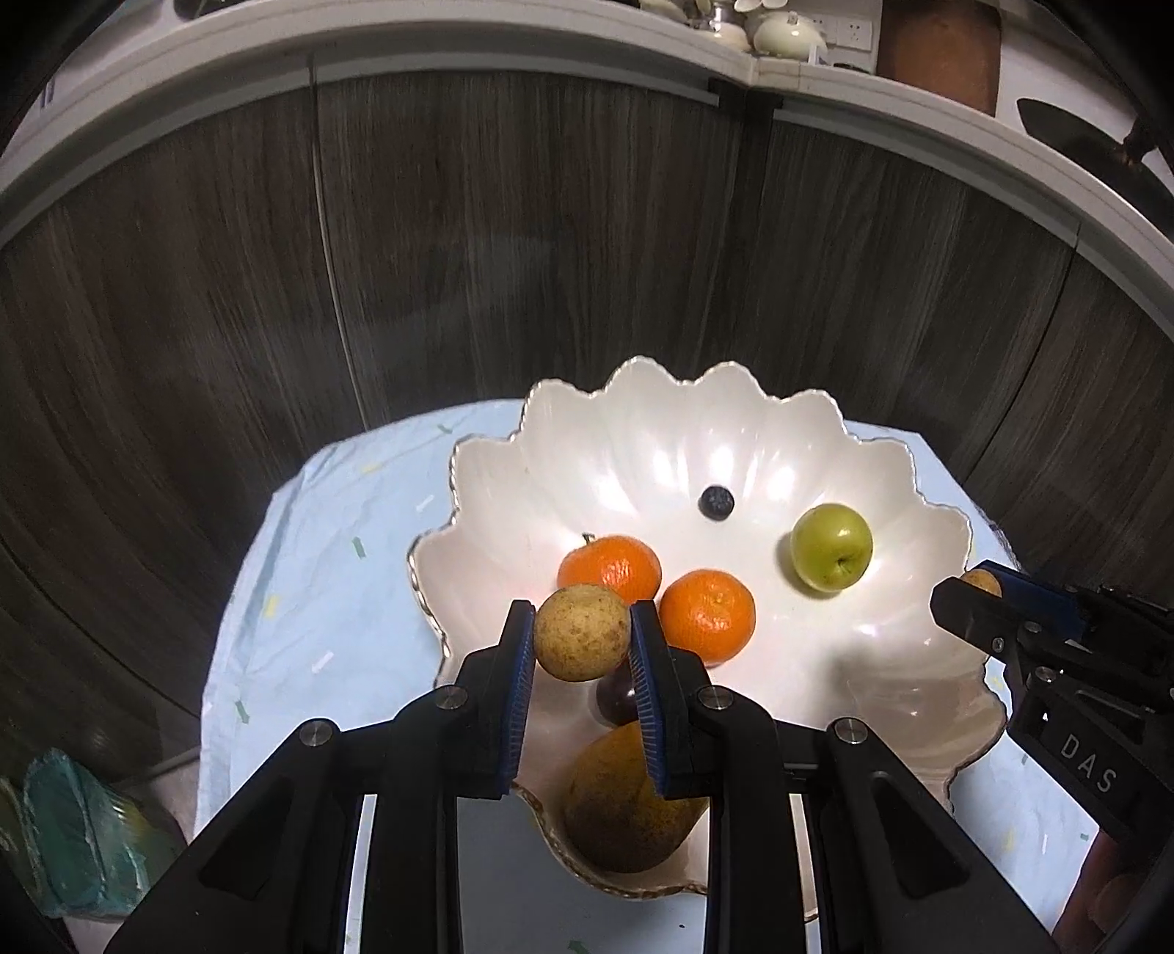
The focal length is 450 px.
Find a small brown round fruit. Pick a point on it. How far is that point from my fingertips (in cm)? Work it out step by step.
Where the fingertips would meet: at (579, 616), depth ≈ 13.1 cm
Small brown round fruit: at (582, 633), depth ≈ 10.4 cm
Forward = object depth - fingertip depth = 10.4 - 13.1 = -2.7 cm
Right of the fingertips ≈ 0.1 cm
Down from the fingertips ≈ -0.3 cm
Straight-line distance = sqrt(forward^2 + right^2 + down^2) = sqrt((-2.7)^2 + 0.1^2 + (-0.3)^2) = 2.7 cm
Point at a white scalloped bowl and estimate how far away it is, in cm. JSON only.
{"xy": [734, 434], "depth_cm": 27.2}
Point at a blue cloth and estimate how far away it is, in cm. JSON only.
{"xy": [331, 544], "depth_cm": 23.4}
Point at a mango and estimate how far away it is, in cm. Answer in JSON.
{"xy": [624, 808], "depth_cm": 10.4}
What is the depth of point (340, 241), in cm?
24.6
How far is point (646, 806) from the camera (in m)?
0.10
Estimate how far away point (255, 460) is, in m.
0.30
